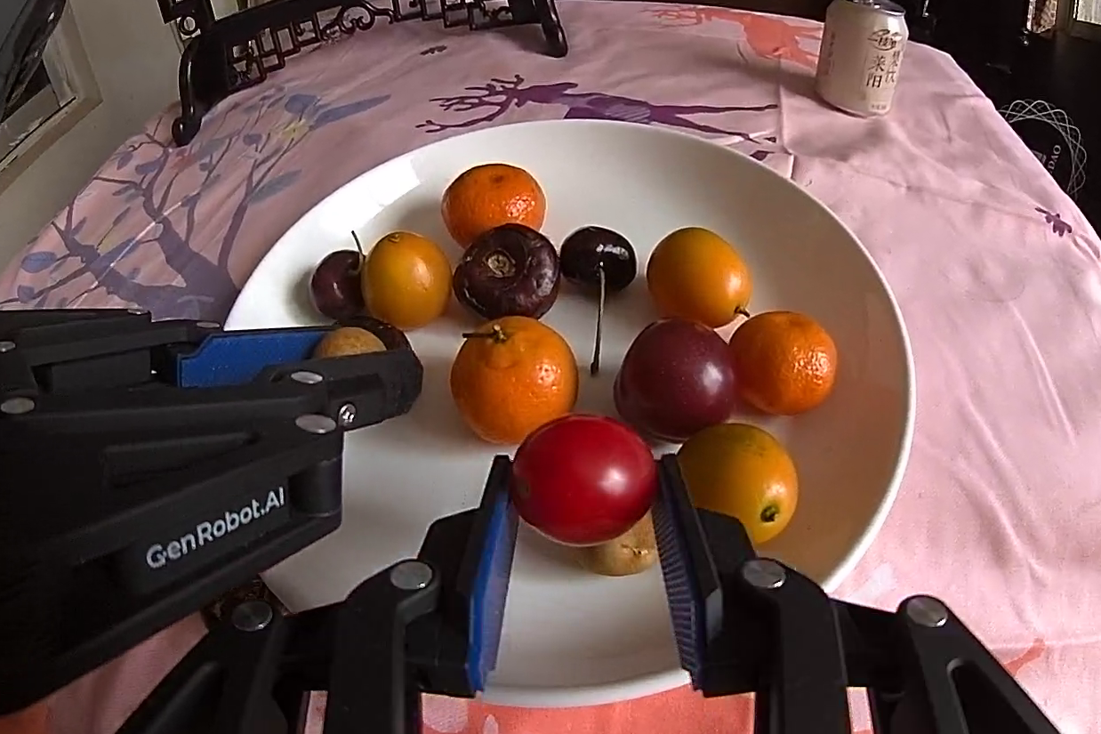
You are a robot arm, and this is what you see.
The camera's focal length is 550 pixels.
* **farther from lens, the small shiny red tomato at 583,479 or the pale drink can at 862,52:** the pale drink can
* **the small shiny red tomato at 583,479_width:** 3.0 cm
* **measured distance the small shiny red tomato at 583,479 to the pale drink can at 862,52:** 37.2 cm
